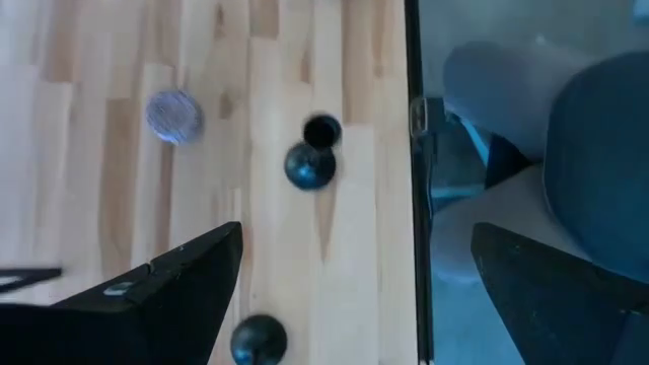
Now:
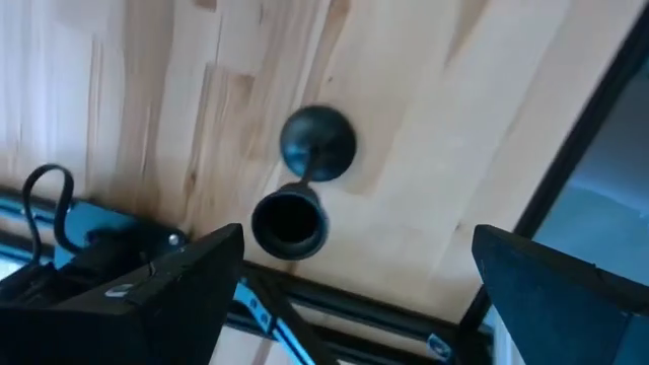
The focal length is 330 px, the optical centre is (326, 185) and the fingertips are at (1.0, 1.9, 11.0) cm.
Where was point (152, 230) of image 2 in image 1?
out of view
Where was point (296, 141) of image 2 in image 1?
[241, 348]
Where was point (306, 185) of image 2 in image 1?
out of view
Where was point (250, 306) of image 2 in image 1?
out of view
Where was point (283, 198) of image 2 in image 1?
out of view
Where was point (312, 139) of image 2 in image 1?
[252, 344]
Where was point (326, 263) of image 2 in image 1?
out of view
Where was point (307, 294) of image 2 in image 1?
out of view
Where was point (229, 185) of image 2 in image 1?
out of view
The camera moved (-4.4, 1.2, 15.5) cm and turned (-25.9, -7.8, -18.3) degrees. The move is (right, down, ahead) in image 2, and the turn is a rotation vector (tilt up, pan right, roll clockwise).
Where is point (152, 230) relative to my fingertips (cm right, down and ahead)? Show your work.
In image 1: out of view, so can't triangulate
Depth by eye ≈ 31.2 cm
Right of the camera ≈ -16.6 cm
Down from the camera ≈ 4.3 cm
From the fingertips = (right, down, depth) - fingertips = (-16.6, 4.3, 31.2) - (1.0, 1.9, 11.0) = (-17.6, 2.4, 20.2) cm
Is that point where the fingertips would close? no
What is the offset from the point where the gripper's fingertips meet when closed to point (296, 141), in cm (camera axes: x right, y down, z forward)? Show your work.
In image 1: (241, 348)
Lens distortion: small, but the point shifts too little to triangulate reliably
Depth by eye ≈ 28.5 cm
Right of the camera = (x - centre x) × depth / focal length = (296 - 326) × 28.5 / 330 = -2.6 cm
Down from the camera = (y - centre y) × depth / focal length = (141 - 185) × 28.5 / 330 = -3.8 cm
From the fingertips = (right, down, depth) - fingertips = (-2.6, -3.8, 28.5) - (1.0, 1.9, 11.0) = (-3.6, -5.7, 17.5) cm
Is that point where the fingertips would close? no
